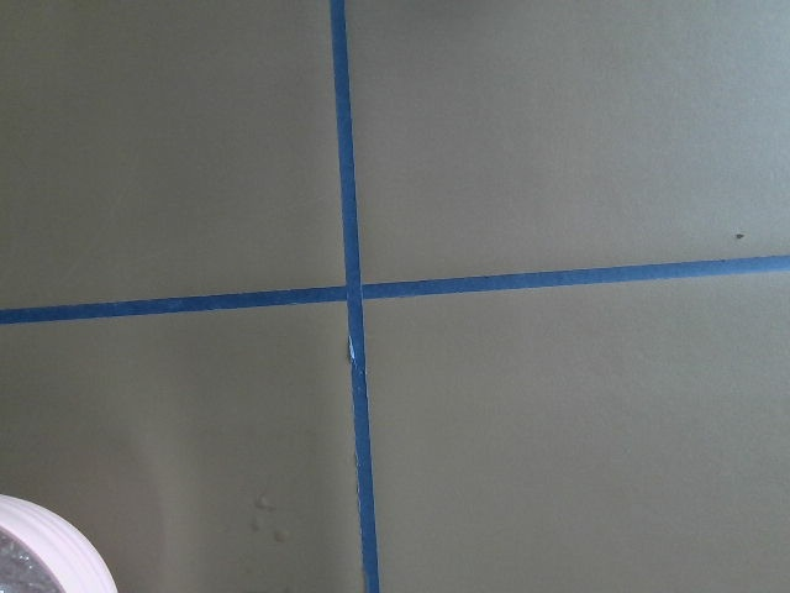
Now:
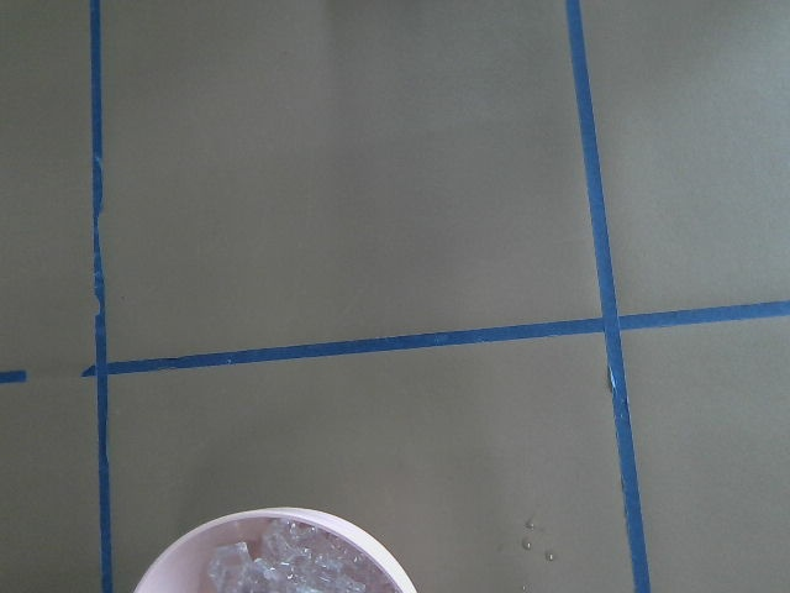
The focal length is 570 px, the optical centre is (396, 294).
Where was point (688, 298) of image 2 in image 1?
[431, 268]
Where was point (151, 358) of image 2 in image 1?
out of view
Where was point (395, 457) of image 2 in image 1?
[118, 435]
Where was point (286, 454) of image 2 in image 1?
out of view
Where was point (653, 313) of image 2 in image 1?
[396, 282]
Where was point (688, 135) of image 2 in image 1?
[441, 99]
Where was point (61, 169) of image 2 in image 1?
out of view
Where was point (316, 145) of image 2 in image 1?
[44, 80]
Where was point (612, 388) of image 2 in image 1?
[351, 360]
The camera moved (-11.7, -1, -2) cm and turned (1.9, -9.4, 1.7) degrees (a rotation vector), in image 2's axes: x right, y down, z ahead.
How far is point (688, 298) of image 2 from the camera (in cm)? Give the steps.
Match in image 1: (431, 268)
Lens distortion: small
Without the rotation = (431, 268) rotated by (-1.9, 9.4, -1.7) degrees = (526, 284)
Parallax in x = 526 - 688 = -162 px
Pixels from centre = 526 - 396 = 130 px
Depth = (focal length * move right - pixels from centre * move ahead) / parallax = (570 * (-11.7) - 130 * (-2)) / (-162) = (-6669 - (-260)) / (-162) = -6409 / (-162) = 39.6 cm
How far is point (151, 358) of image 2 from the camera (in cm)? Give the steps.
Match in image 1: out of view, so can't triangulate
Depth: about 46.6 cm
